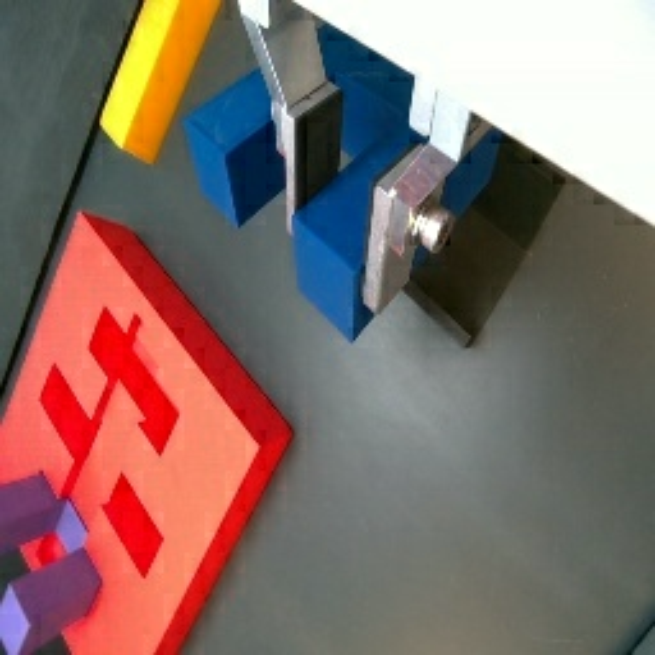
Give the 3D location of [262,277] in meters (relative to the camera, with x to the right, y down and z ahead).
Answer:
(-0.048, -0.033, 0.332)

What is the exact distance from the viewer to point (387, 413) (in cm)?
28.8

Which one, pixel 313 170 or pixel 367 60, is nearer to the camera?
pixel 313 170

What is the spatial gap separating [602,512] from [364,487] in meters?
0.147

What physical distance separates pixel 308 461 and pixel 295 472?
0.044ft

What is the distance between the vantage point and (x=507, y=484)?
255 mm

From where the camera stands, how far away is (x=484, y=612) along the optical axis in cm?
25.9

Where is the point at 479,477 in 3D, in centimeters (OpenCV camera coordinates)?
(10.5, 7.2, 26.2)

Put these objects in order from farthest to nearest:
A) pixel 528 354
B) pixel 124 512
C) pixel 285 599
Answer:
pixel 124 512, pixel 285 599, pixel 528 354

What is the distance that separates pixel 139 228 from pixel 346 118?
0.845 feet

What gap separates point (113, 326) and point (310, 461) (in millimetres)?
202

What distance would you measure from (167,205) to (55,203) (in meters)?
0.145

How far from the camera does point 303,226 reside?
0.155m

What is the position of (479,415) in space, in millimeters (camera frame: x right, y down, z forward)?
(105, 42, 263)

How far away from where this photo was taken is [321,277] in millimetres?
162

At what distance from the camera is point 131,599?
0.313 m

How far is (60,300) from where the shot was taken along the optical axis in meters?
0.352

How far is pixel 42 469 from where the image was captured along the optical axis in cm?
36.0

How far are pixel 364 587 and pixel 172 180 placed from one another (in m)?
0.311

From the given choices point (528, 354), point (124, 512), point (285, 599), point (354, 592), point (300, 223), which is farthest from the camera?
point (124, 512)

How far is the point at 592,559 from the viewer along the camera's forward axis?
23.6 centimetres

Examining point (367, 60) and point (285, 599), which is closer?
point (367, 60)

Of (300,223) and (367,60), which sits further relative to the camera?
(367,60)
